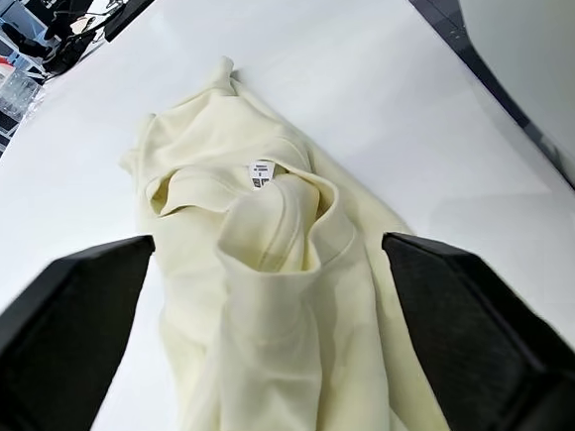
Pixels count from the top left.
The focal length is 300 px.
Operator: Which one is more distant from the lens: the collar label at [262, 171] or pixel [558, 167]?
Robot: The collar label at [262, 171]
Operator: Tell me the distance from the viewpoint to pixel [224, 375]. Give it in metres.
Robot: About 0.108 m
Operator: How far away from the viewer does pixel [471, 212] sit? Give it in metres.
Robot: About 0.130 m
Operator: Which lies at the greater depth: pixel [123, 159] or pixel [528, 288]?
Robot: Pixel [123, 159]
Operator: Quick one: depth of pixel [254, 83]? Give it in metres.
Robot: About 0.299 m
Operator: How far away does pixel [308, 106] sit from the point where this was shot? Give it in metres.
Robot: About 0.237 m
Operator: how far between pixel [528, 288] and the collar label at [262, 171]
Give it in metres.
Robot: About 0.143 m
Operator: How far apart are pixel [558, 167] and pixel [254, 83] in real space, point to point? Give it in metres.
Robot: About 0.251 m
